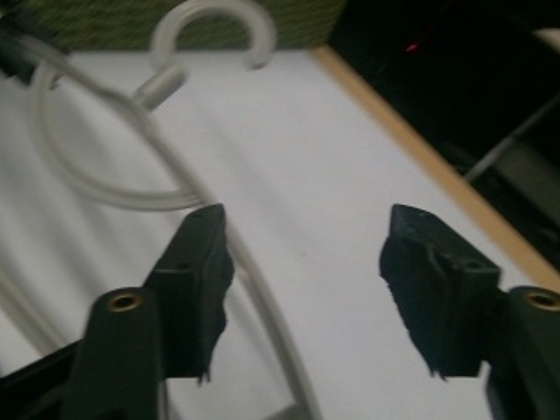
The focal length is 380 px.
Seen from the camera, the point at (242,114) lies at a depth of 37.0 cm.
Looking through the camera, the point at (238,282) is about 25.1 cm away.
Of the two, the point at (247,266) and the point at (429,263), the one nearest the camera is the point at (429,263).
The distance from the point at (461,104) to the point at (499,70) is 18.7 cm.
